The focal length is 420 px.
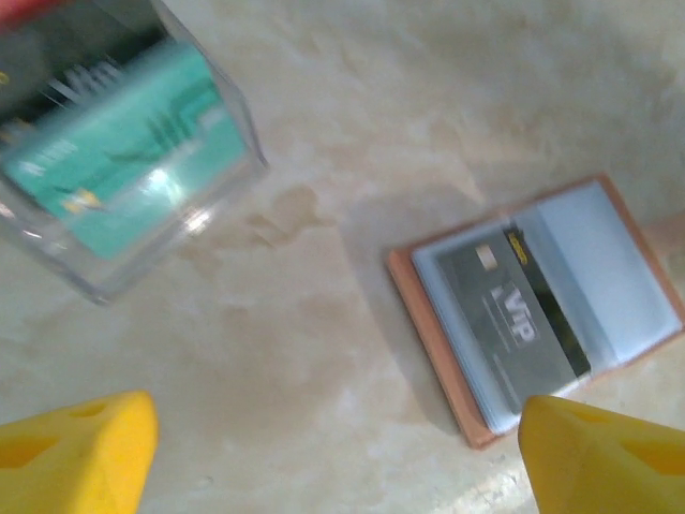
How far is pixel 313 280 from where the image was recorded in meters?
0.211

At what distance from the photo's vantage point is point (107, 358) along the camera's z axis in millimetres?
182

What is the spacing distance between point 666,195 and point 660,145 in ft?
0.124

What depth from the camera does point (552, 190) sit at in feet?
0.844

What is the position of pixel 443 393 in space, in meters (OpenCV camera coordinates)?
(0.049, 0.067, 0.207)

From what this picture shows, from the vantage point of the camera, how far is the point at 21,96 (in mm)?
155

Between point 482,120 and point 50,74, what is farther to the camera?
point 482,120

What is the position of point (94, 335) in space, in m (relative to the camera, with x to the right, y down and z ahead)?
(-0.110, 0.035, 0.183)

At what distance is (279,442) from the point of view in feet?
0.611

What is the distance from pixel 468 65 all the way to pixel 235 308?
210mm

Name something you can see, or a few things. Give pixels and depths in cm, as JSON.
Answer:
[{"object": "dark credit card", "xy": [511, 322], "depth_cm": 21.5}]

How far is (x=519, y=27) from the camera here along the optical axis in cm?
29.0

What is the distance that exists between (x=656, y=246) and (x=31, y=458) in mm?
315

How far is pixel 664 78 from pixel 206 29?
0.316 m

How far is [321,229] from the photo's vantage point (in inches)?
8.63

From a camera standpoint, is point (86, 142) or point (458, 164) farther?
point (458, 164)

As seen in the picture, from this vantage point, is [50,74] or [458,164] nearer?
[50,74]

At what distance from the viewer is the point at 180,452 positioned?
17.7 centimetres
